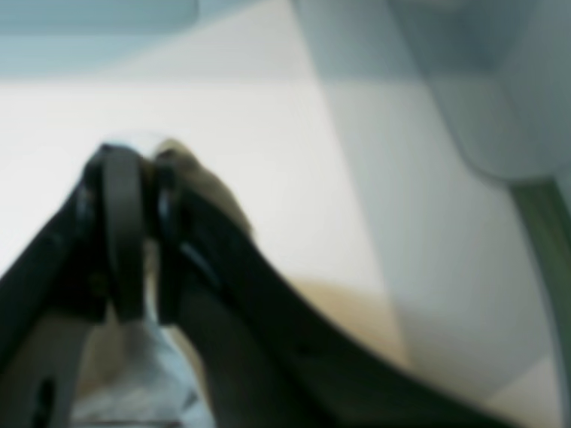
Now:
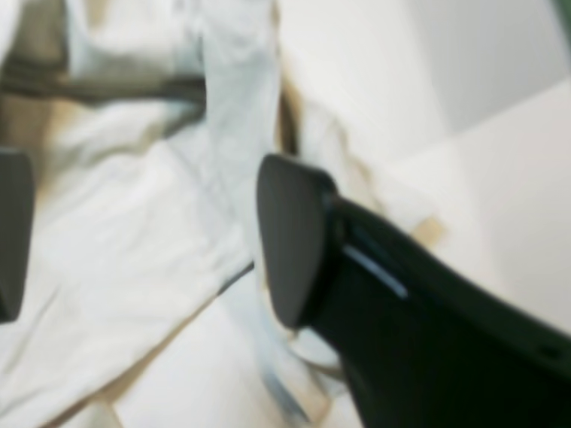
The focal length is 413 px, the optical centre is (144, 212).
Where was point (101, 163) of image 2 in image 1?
out of view
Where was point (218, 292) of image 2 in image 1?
out of view
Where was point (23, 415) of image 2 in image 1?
out of view
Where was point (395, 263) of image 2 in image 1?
on the gripper
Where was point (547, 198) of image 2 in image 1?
out of view
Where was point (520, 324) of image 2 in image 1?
on the gripper
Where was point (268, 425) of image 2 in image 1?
out of view
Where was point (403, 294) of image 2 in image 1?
on the gripper
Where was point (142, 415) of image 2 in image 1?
out of view
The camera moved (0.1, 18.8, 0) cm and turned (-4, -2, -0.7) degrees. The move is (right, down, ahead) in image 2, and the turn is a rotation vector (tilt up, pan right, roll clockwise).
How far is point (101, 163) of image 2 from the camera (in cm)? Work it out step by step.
Match in image 1: out of view, so can't triangulate
Depth by eye ≈ 26.8 cm
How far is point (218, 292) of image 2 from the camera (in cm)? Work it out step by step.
Match in image 1: out of view, so can't triangulate
Depth by eye ≈ 24.3 cm
